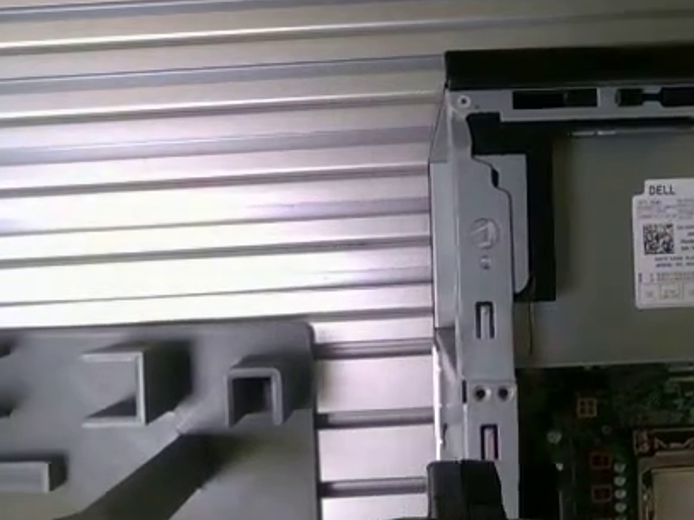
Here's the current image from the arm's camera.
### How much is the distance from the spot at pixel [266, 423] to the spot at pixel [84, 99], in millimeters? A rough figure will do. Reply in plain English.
Straight-line distance, the spot at pixel [266, 423] to the spot at pixel [84, 99]: 209 millimeters.

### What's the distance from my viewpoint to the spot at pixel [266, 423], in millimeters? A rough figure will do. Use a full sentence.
Seen from the camera, the spot at pixel [266, 423] lies at a depth of 379 millimeters.

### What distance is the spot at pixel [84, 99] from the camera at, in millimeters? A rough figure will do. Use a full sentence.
The distance from the camera to the spot at pixel [84, 99] is 393 millimeters.

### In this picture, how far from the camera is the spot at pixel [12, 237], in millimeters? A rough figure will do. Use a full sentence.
The depth of the spot at pixel [12, 237] is 397 millimeters.

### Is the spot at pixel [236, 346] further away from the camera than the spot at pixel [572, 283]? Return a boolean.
true

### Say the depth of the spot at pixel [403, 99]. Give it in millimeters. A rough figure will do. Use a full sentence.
The range from the camera to the spot at pixel [403, 99] is 376 millimeters.

